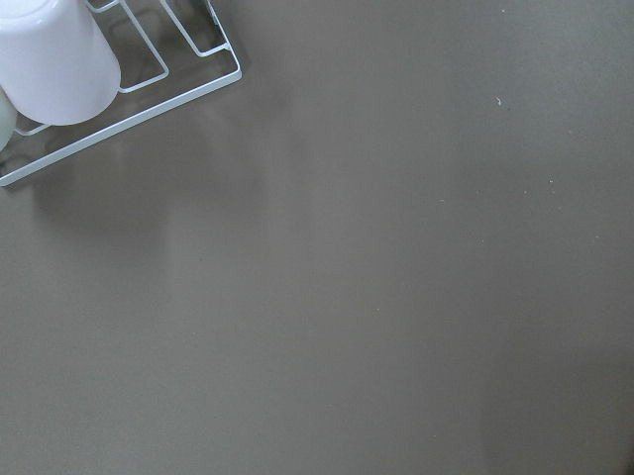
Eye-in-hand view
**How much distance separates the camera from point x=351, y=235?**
Roughly 39.7 centimeters

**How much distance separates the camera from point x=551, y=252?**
Roughly 40.1 centimeters

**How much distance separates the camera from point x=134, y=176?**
Roughly 39.5 centimeters

